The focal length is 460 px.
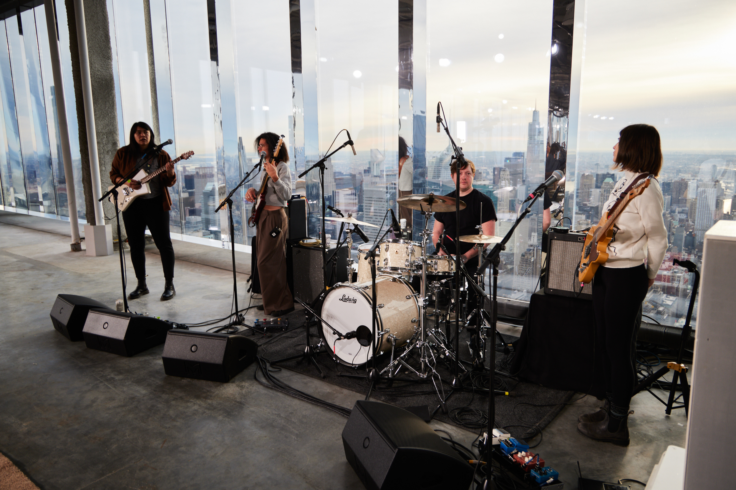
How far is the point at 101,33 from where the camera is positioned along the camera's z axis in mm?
7371

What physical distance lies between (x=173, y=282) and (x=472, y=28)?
4.59 meters

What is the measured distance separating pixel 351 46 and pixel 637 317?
404 cm

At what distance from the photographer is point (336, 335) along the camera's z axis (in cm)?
346

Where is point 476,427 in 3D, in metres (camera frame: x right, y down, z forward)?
(0.62, 1.05, 2.67)

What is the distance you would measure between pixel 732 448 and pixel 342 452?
5.89 feet

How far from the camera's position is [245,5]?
5914 mm

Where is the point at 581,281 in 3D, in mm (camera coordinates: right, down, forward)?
(1152, 197, 2508)

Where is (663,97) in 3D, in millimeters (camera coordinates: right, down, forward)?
(2265, -1129, 3557)

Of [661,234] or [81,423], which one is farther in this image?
[81,423]

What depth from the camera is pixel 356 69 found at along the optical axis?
5121mm

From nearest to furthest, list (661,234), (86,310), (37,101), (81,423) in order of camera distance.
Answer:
(661,234)
(81,423)
(86,310)
(37,101)

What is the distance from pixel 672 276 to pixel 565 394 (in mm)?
1463

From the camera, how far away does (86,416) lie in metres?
2.84

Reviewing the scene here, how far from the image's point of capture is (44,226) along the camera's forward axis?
1048cm

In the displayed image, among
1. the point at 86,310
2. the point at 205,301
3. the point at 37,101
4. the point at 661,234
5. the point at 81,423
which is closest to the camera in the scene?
the point at 661,234

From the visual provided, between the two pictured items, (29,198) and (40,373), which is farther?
(29,198)

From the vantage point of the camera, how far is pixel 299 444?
2.54 meters

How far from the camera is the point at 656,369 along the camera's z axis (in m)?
3.34

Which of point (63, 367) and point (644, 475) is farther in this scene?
point (63, 367)

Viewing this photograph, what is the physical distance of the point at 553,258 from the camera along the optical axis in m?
3.16

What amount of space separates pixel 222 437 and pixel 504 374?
1943 millimetres

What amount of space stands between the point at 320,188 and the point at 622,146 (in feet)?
12.5
